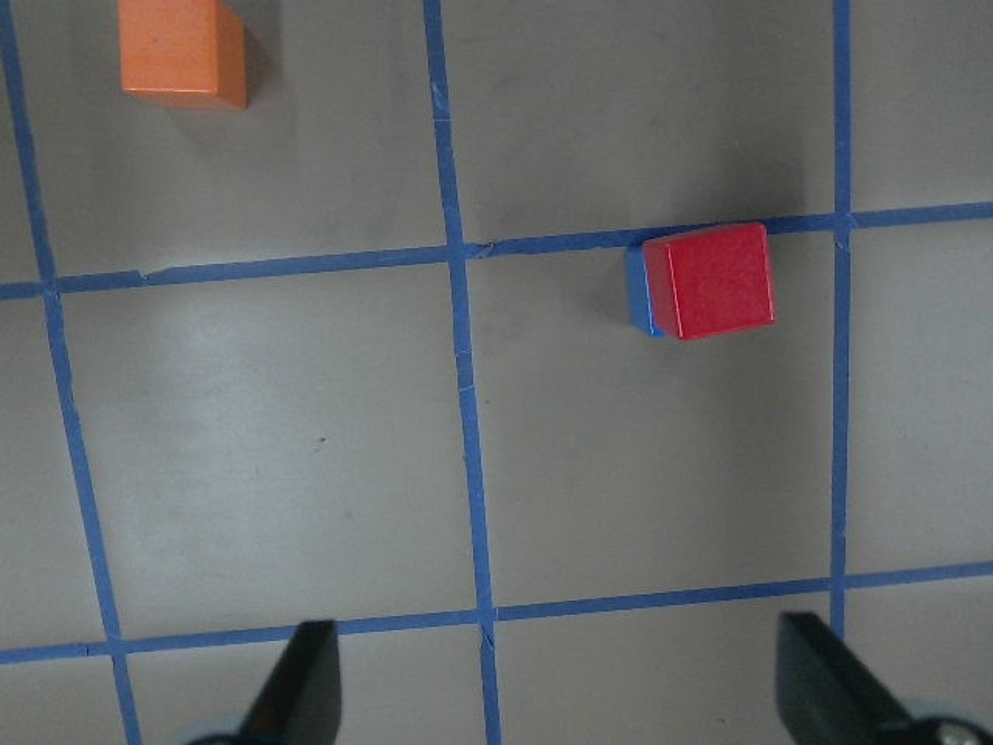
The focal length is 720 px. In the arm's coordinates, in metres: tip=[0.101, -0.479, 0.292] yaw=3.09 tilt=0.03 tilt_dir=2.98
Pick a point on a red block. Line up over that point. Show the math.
Red block: at (708, 275)
Where the gripper would land: (505, 410)
Offset right in the image ≈ 0.097 m
Offset up in the image ≈ 0.080 m
Image right, in the arm's axes = (cos(yaw), sin(yaw)) = (cos(3.09), sin(3.09)) = (-0.999, 0.052)
Image up, in the arm's axes = (-sin(yaw), cos(yaw)) = (-0.052, -0.999)
Move = offset right × image right + offset up × image up = 0.097 × (-0.999, 0.052) + 0.080 × (-0.052, -0.999) = (-0.101, -0.075) m
New position = tip + move = (0.101, -0.479) + (-0.101, -0.075) = (0.000, -0.554) m
Distance to move = √((-0.101)² + (-0.075)²) = 0.126 m
Lined up already (within 0.02 m)? 0.126 ≥ 0.02, so no
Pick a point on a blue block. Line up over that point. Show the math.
Blue block: at (640, 301)
Where the gripper would land: (505, 410)
Offset right in the image ≈ 0.078 m
Offset up in the image ≈ 0.066 m
Image right, in the arm's axes = (cos(yaw), sin(yaw)) = (cos(3.09), sin(3.09)) = (-0.999, 0.052)
Image up, in the arm's axes = (-sin(yaw), cos(yaw)) = (-0.052, -0.999)
Move = offset right × image right + offset up × image up = 0.078 × (-0.999, 0.052) + 0.066 × (-0.052, -0.999) = (-0.081, -0.062) m
New position = tip + move = (0.101, -0.479) + (-0.081, -0.062) = (0.020, -0.541) m
Distance to move = √((-0.081)² + (-0.062)²) = 0.102 m
Lined up already (within 0.02 m)? 0.102 ≥ 0.02, so no
